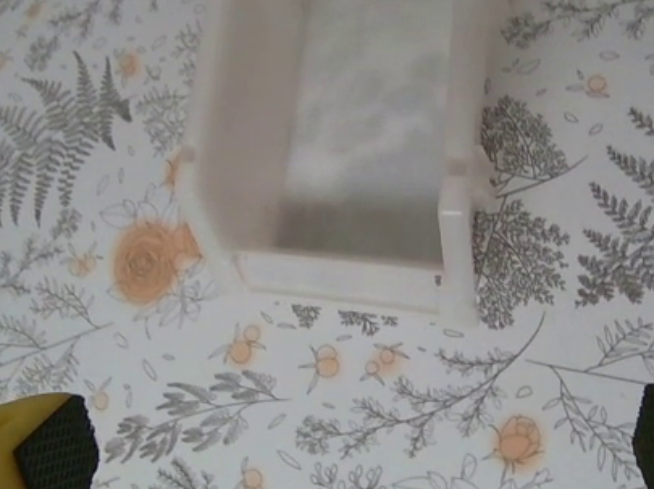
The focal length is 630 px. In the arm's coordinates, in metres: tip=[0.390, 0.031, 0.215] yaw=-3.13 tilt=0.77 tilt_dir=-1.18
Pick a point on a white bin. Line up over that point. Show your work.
White bin: at (336, 183)
Where the gripper would land: (517, 367)
Error right in the picture ≈ -0.082 m
Error up in the picture ≈ 0.091 m
Picture right, in the arm's axes = (cos(yaw), sin(yaw)) = (cos(-3.13), sin(-3.13)) = (-1.000, -0.012)
Picture up, in the arm's axes = (-sin(yaw), cos(yaw)) = (0.012, -1.000)
Move = error right × picture right + error up × picture up = -0.082 × (-1.000, -0.012) + 0.091 × (0.012, -1.000) = (0.083, -0.090) m
New position = tip + move = (0.390, 0.031) + (0.083, -0.090) = (0.473, -0.059) m
Distance to move = √(0.083² + (-0.090)²) = 0.122 m
Lined up already (within 0.02 m)? 0.122 ≥ 0.02, so no
